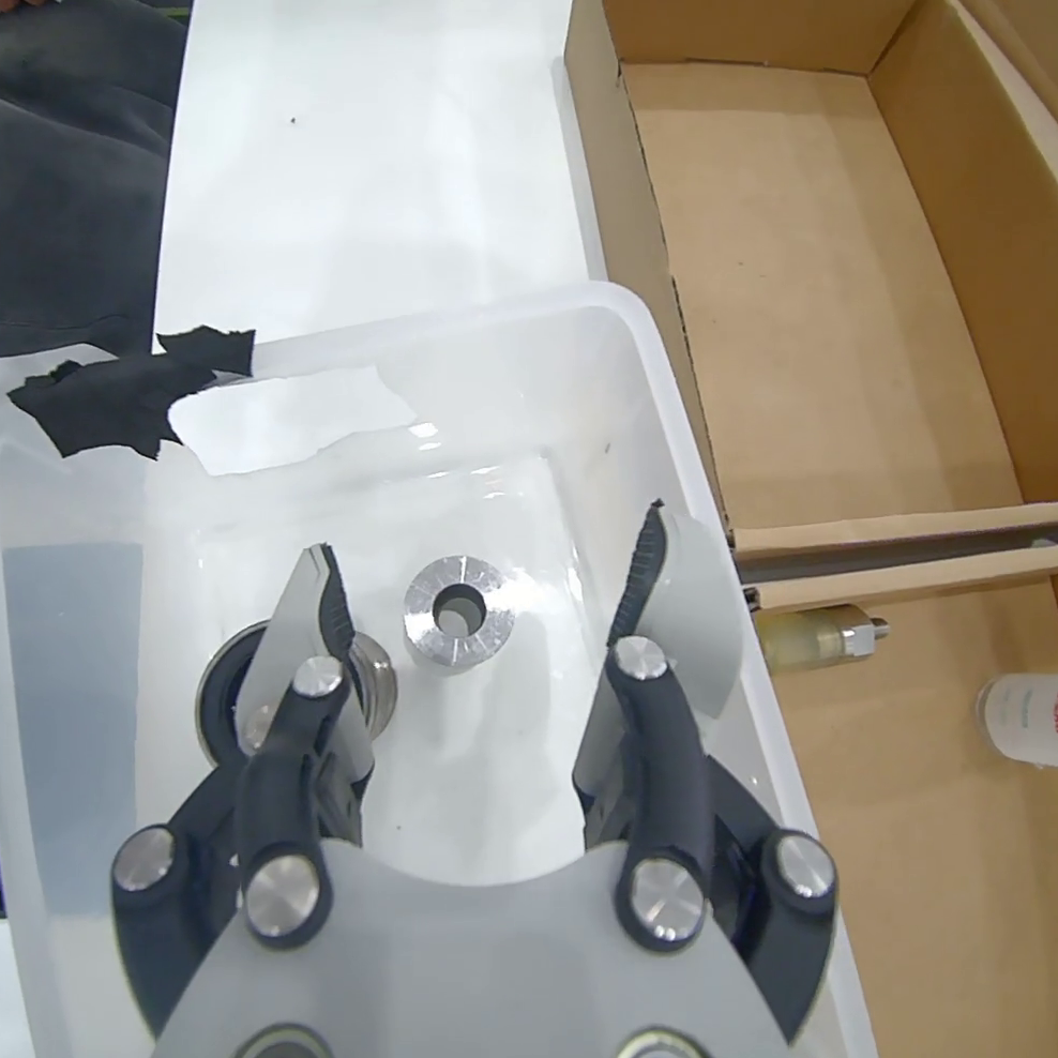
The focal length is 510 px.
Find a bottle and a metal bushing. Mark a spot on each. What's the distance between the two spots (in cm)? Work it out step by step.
Bottle: pixel (841, 634), depth ≈ 20.5 cm
Metal bushing: pixel (459, 618), depth ≈ 18.5 cm
Offset across the image ≈ 15.7 cm
Depth offset = 20.5 − 18.5 = 2.0 cm
Straight-line distance = √(offset across the image² + depth offset²) = √(15.7² + 2.0²) = 15.8 cm
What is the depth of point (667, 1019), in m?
0.048
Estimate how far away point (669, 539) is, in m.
0.102
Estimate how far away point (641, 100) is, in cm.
28.4
